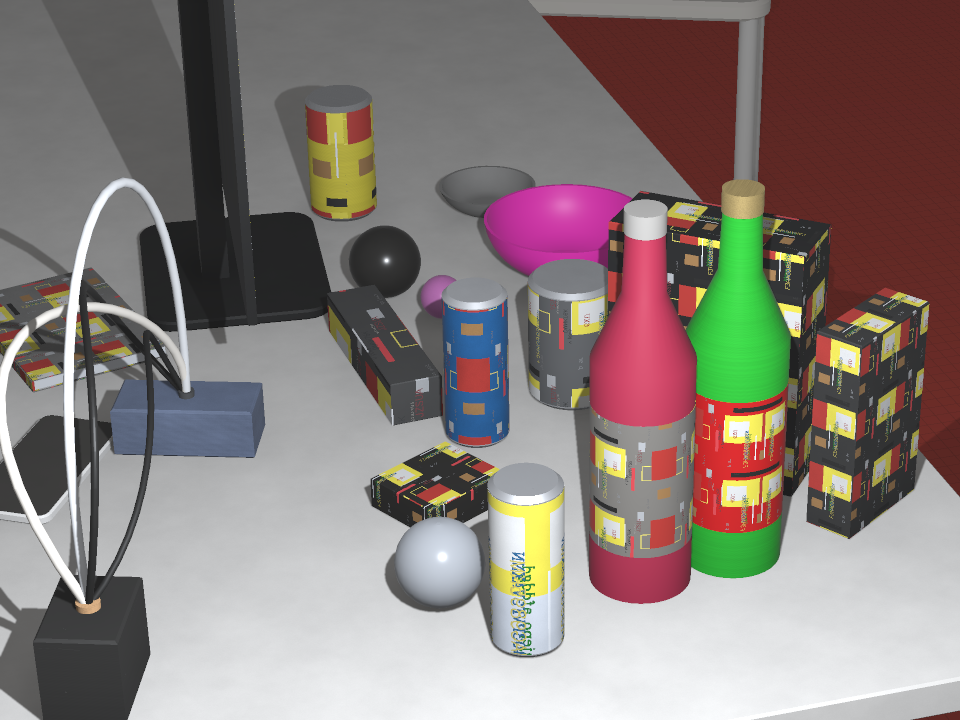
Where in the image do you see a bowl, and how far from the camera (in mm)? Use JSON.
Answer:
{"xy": [553, 224], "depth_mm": 2235}

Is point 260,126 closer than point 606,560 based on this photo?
No

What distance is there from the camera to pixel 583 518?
1802 millimetres

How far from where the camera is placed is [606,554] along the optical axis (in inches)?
66.54

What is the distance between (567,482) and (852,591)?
0.260m

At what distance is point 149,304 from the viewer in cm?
212.0

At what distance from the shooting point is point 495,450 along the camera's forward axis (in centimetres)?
189.6

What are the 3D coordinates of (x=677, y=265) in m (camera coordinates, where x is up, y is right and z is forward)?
(0.073, 0.152, 1.776)

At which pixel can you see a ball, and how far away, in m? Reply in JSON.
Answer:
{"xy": [385, 260], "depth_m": 2.102}

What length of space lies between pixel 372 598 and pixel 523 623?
0.462 ft

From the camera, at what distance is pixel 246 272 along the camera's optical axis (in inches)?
74.16

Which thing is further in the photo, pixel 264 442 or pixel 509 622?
pixel 264 442

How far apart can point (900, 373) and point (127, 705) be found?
625 mm

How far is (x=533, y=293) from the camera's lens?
1.917 metres

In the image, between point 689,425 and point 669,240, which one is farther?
point 669,240

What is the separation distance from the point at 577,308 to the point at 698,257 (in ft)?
0.547

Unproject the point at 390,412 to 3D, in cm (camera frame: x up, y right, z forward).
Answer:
(-4.4, -7.5, 193.2)

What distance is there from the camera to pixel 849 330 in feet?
5.613

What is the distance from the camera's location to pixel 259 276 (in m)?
2.167
